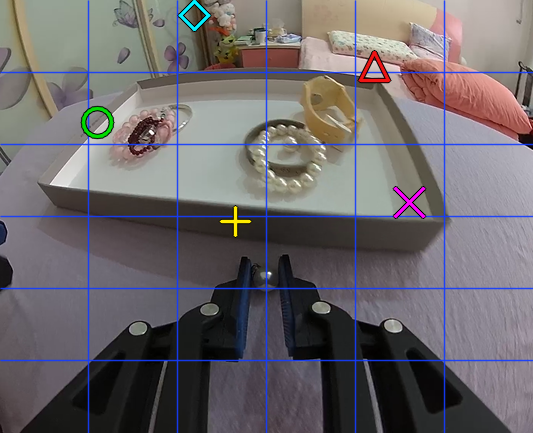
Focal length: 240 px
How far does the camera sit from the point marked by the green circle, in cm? approx. 21 cm
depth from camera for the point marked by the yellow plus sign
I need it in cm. approx. 12 cm
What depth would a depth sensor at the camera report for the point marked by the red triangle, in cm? approx. 112 cm
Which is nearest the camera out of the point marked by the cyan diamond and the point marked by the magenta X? the point marked by the magenta X
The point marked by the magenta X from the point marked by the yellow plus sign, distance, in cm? approx. 12 cm
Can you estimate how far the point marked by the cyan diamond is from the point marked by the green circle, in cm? approx. 200 cm
